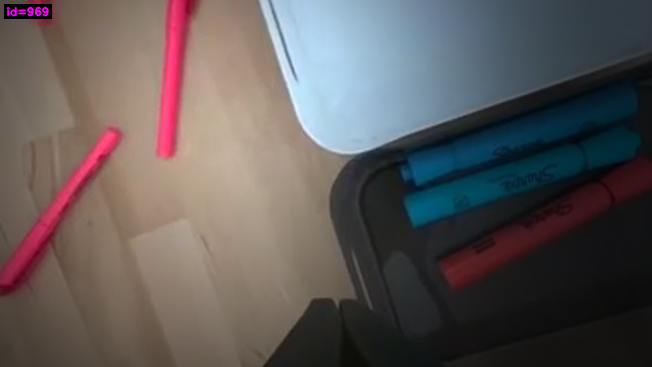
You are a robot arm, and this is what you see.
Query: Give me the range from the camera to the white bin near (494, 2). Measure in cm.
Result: 32.1 cm.
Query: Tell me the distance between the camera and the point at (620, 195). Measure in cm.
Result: 30.1 cm.
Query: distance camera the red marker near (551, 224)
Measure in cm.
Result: 30.2 cm.
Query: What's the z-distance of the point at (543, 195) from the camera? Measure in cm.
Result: 31.8 cm.
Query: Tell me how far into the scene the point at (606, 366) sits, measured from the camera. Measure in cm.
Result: 32.1 cm.
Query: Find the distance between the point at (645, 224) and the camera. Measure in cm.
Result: 31.8 cm.
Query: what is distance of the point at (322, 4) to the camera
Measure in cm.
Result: 32.7 cm.
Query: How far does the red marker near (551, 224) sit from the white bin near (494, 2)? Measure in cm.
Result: 12.5 cm.
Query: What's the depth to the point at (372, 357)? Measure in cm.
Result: 7.8 cm.
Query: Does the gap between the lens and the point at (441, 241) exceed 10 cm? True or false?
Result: True.
